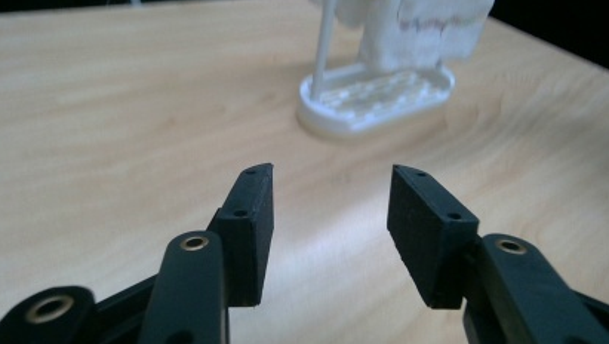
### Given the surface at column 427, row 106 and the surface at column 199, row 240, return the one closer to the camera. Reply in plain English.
Looks like the surface at column 199, row 240.

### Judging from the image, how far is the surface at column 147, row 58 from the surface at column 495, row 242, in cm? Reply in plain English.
Around 34.0cm, point to point.

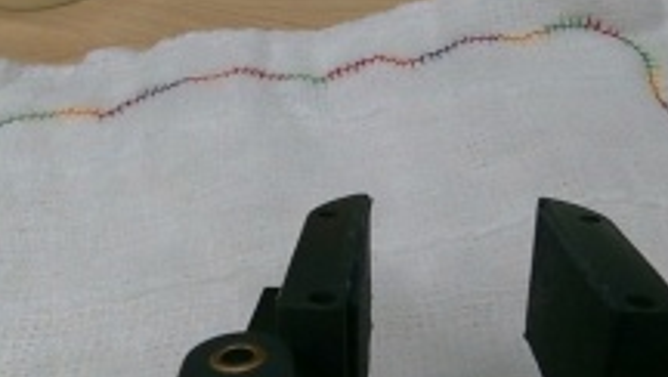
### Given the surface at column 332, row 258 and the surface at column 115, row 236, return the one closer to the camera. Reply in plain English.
Looks like the surface at column 332, row 258.

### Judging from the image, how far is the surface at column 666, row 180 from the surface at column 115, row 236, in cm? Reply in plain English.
Around 12.9cm, point to point.

